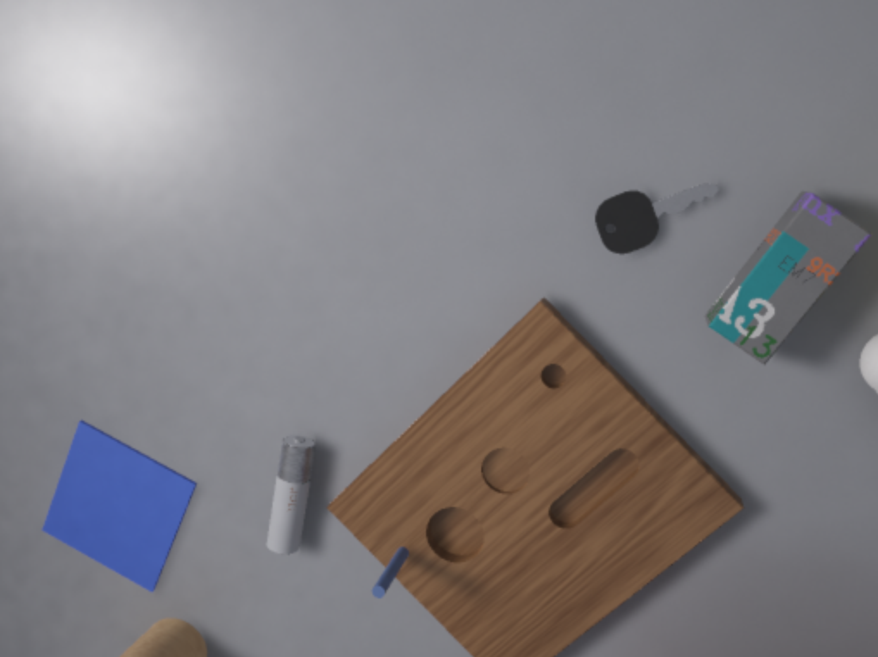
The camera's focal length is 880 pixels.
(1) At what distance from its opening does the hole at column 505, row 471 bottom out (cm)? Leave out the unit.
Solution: 0.3
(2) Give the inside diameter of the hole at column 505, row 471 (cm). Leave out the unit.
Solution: 2.0
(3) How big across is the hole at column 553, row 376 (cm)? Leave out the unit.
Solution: 1.0
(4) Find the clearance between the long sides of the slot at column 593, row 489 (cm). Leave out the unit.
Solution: 1.3
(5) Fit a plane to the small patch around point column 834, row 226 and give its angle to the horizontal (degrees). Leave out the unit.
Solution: 0
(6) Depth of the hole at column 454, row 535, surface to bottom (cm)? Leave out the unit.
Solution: 0.8
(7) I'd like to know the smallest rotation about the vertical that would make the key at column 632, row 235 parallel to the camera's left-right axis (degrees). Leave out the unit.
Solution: 22
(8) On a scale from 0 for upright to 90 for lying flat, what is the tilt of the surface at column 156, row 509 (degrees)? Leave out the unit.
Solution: 90
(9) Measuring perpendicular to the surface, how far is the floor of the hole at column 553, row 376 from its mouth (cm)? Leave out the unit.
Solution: 0.6
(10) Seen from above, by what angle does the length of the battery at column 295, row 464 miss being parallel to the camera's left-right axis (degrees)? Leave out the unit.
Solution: 79
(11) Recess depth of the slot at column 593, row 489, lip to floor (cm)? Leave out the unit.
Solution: 0.6
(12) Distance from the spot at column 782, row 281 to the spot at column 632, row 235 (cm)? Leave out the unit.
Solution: 5.7
